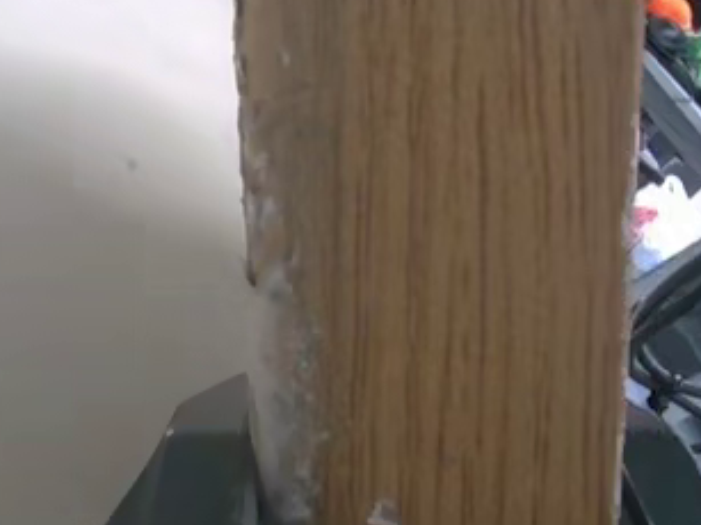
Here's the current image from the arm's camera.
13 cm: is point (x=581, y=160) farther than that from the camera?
no
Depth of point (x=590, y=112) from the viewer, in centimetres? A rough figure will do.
about 6 cm
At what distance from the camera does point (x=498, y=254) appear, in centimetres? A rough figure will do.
about 6 cm
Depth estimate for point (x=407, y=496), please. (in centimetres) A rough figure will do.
about 6 cm
